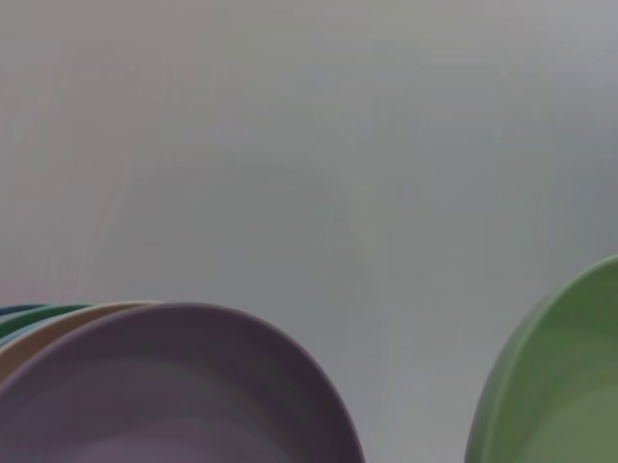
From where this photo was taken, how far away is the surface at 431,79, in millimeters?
560 millimeters.
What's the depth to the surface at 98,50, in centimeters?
Looks like 44.9 centimeters.
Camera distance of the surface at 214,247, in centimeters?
The camera is 47.4 centimeters from the surface at 214,247.
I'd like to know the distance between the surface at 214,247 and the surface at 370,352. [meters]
Looks like 0.168 meters.
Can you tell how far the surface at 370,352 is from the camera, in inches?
Looks like 20.5 inches.
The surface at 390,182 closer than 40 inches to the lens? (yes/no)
Yes.
